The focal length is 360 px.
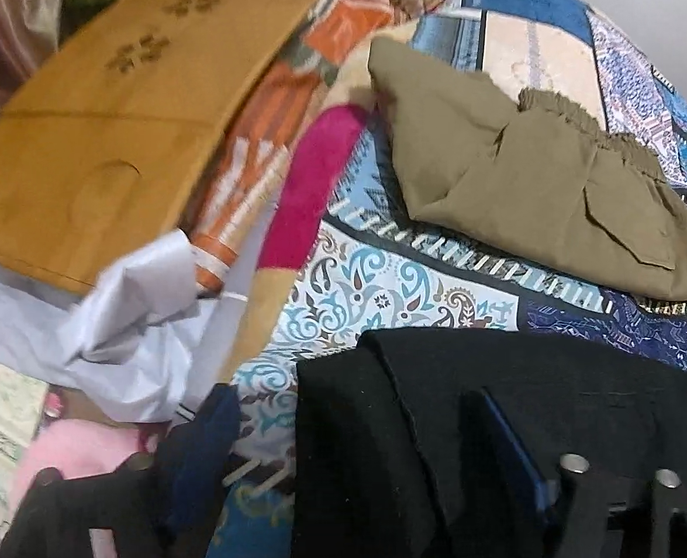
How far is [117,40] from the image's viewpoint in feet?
1.028

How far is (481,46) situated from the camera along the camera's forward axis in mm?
341

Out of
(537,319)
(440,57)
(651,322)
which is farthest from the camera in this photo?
(440,57)

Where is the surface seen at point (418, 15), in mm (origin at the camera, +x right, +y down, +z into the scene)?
(142, -527, 564)

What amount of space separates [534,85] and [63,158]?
0.477 meters

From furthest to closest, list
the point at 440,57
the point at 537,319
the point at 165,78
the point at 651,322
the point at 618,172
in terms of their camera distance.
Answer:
the point at 440,57 → the point at 165,78 → the point at 618,172 → the point at 651,322 → the point at 537,319

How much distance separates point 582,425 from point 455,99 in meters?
0.215

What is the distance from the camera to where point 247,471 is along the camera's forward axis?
104 millimetres

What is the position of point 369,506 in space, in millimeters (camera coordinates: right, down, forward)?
(7, 67, 90)

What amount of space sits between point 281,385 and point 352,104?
0.758ft

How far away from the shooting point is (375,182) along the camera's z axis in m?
0.215

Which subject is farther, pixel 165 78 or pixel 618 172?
pixel 165 78

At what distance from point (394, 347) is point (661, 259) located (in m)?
0.262

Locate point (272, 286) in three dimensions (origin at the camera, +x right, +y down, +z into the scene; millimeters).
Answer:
(-36, 4, 177)

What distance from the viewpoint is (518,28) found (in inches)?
13.83

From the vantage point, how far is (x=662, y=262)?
0.694ft

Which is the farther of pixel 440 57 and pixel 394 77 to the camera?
pixel 440 57

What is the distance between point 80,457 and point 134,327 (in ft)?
0.441

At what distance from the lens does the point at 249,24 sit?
34.2 centimetres

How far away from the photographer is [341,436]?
10.9cm

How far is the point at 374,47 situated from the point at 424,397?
9.51 inches

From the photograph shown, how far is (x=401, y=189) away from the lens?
0.647ft

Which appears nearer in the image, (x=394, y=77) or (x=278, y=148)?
(x=394, y=77)
